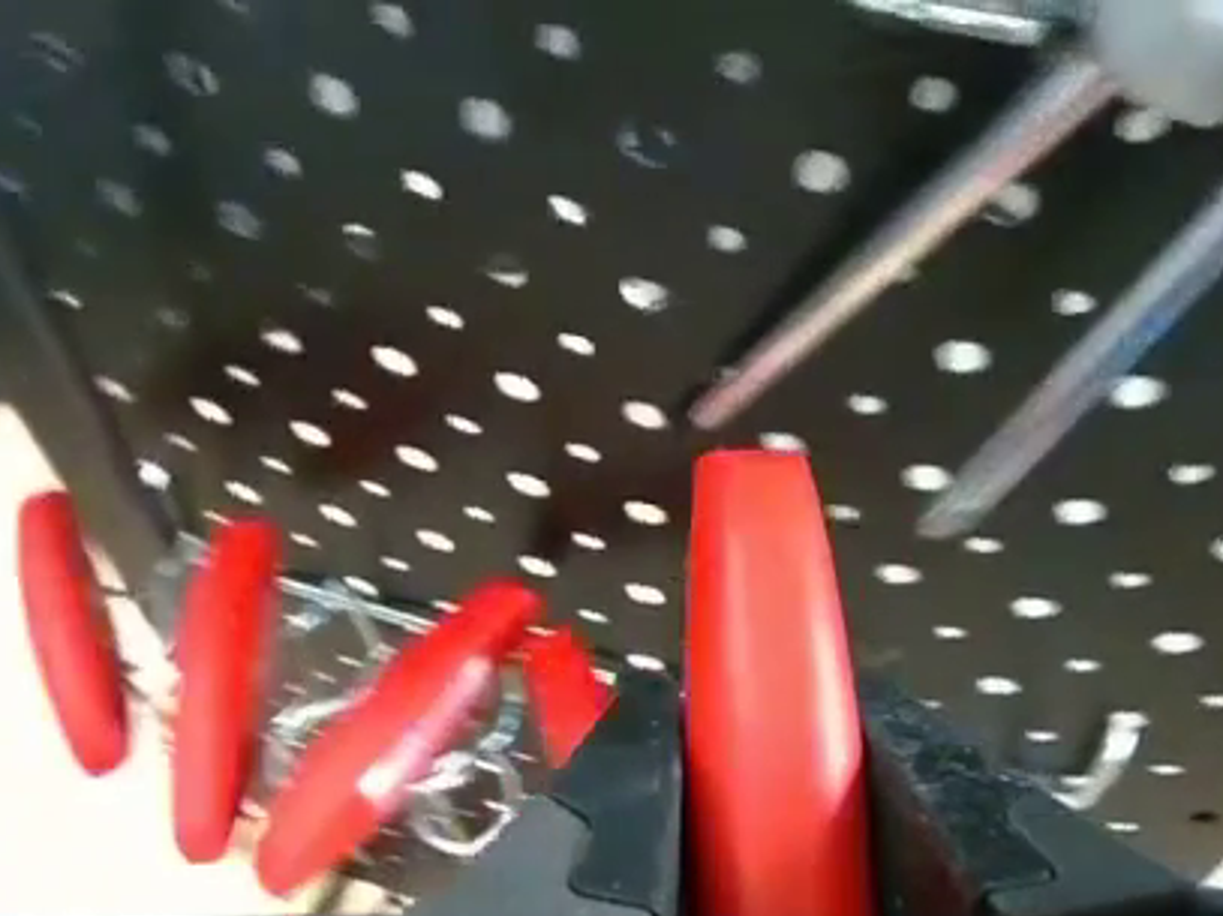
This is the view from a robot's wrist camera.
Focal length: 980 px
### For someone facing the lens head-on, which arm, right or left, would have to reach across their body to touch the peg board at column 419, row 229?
Left

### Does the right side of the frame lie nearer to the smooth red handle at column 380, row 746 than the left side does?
No

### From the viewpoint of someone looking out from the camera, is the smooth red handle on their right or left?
Left

